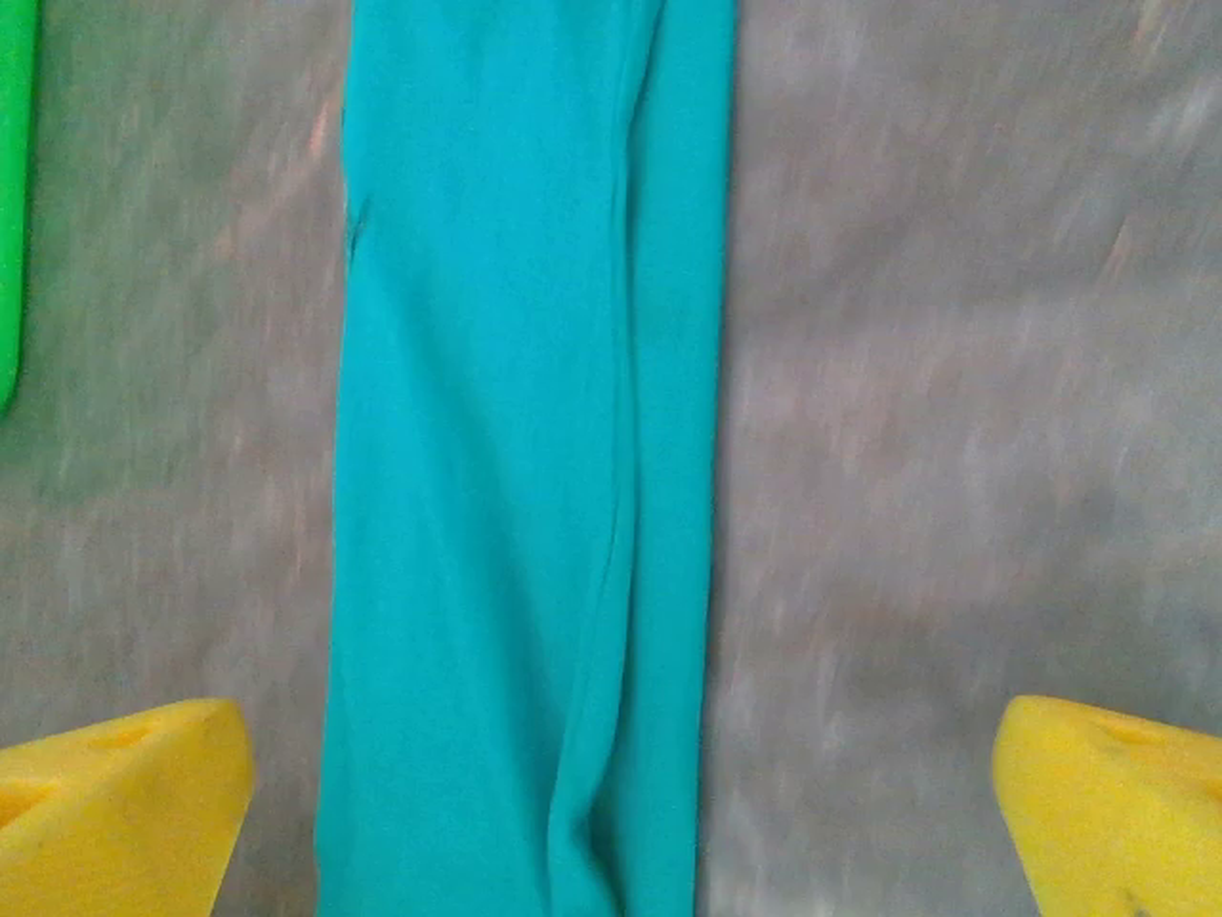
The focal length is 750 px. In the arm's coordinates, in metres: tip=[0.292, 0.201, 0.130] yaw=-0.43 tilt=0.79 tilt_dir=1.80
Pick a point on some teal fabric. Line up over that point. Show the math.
Teal fabric: pixel (537, 144)
Spot straight below the gripper: (856, 647)
Gap right in the picture: about -0.094 m
Gap up in the picture: about 0.160 m
Picture right, in the arm's axes = (cos(yaw), sin(yaw)) = (cos(-0.43), sin(-0.43)) = (0.909, -0.417)
Picture up, in the arm's axes = (-sin(yaw), cos(yaw)) = (0.417, 0.909)
Move = gap right * picture right + gap up * picture up = -0.094 * (0.909, -0.417) + 0.160 * (0.417, 0.909) = (-0.019, 0.185) m
Target = tip + move = (0.292, 0.201) + (-0.019, 0.185) = (0.273, 0.386) m
Length of the move = sqrt((-0.019)^2 + 0.185^2) = 0.186 m
Lined up before moving (within 0.02 m)? 0.186 >= 0.02, so no
